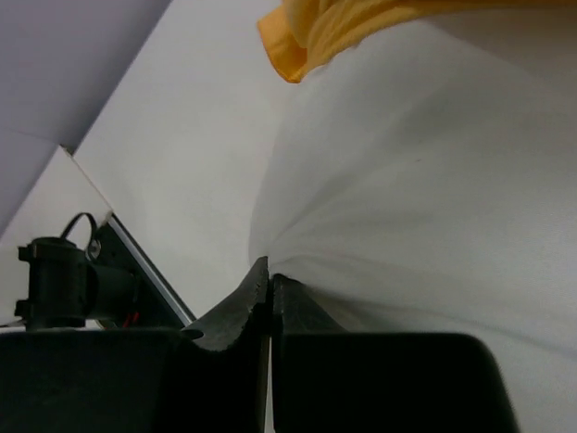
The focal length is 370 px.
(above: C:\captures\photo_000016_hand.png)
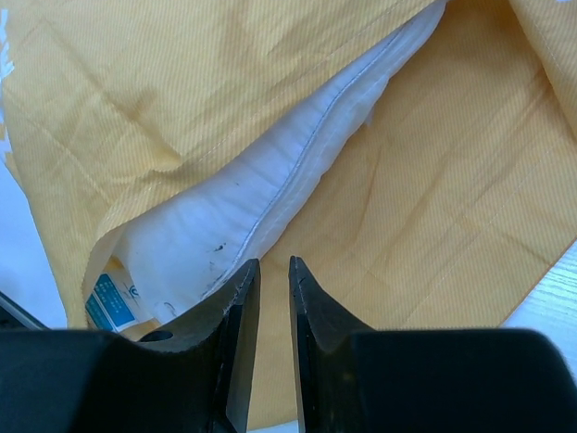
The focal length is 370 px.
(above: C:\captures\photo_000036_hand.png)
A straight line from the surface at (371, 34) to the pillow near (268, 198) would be 0.112 m long.
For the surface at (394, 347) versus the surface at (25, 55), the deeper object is the surface at (25, 55).
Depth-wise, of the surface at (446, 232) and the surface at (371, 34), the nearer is the surface at (371, 34).
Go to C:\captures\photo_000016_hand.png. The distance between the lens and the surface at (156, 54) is 0.522 m.
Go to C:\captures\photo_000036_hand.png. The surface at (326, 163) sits 0.257 m from the camera.
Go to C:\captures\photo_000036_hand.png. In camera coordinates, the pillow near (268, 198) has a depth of 0.233 m.
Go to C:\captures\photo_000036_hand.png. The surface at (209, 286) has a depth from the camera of 0.248 m.
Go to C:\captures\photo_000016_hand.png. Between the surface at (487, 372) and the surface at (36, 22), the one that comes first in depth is the surface at (487, 372).
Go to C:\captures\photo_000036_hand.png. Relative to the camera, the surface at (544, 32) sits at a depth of 0.215 m.
